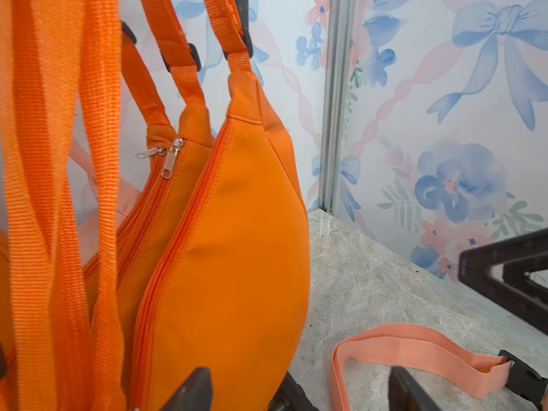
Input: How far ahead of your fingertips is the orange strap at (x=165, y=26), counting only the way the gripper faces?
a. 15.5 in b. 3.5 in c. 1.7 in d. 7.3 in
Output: d. 7.3 in
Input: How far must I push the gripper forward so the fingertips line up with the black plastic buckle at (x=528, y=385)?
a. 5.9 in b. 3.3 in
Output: a. 5.9 in
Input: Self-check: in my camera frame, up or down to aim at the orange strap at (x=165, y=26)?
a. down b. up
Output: b. up
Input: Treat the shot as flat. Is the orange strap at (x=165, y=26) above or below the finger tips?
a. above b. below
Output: a. above
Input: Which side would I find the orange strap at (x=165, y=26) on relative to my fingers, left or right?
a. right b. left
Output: b. left
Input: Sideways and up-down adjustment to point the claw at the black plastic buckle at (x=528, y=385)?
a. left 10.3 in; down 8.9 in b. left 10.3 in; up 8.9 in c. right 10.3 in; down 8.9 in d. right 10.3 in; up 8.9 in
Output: c. right 10.3 in; down 8.9 in
